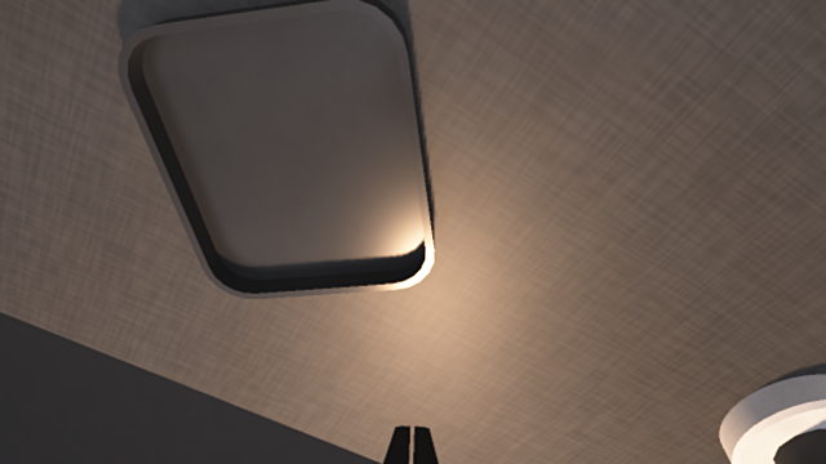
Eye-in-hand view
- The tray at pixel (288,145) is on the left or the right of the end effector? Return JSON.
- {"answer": "left"}
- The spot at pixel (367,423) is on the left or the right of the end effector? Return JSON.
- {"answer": "left"}
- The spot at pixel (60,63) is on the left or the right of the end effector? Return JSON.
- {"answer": "left"}
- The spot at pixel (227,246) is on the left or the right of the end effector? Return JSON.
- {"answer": "left"}
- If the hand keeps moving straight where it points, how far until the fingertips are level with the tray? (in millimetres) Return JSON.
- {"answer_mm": 126}
